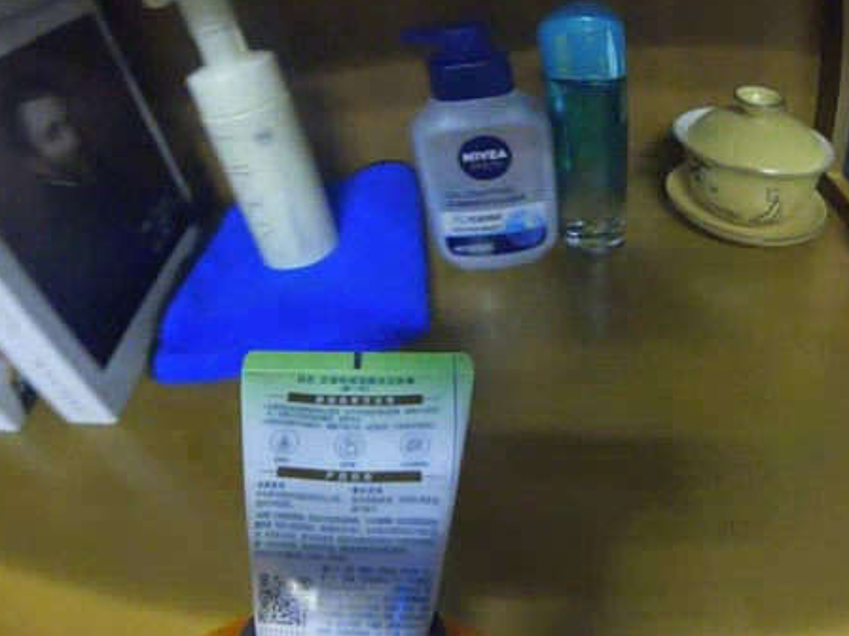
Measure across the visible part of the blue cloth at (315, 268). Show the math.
Physical span ~ 13.7 cm
Edge pixels: (174, 294), (426, 248)
Apparent span = sqrt((426 - 174)**2 + (294 - 248)**2) = 256 px
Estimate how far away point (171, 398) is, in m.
0.290
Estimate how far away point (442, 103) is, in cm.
24.7
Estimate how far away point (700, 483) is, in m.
0.183
